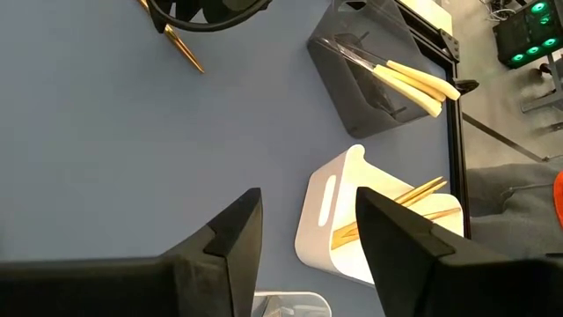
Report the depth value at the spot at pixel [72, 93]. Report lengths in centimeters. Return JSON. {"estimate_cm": 27.8}
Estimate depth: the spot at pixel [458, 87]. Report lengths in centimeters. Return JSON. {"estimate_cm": 57.9}
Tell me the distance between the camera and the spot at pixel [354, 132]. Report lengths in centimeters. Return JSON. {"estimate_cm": 41.8}
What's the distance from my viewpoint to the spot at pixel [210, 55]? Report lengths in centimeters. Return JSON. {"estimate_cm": 36.2}
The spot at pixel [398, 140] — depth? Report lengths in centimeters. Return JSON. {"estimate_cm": 47.9}
